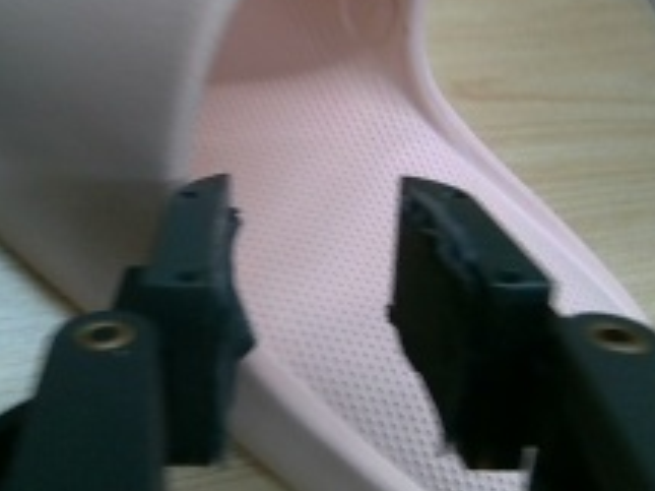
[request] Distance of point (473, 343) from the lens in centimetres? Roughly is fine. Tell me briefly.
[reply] Close to 8 cm.
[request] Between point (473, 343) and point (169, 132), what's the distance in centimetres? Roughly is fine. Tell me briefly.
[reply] That's roughly 6 cm.
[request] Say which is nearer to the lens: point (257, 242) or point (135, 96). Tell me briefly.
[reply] point (135, 96)
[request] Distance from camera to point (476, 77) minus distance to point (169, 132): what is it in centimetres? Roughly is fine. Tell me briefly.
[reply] About 11 cm further away.
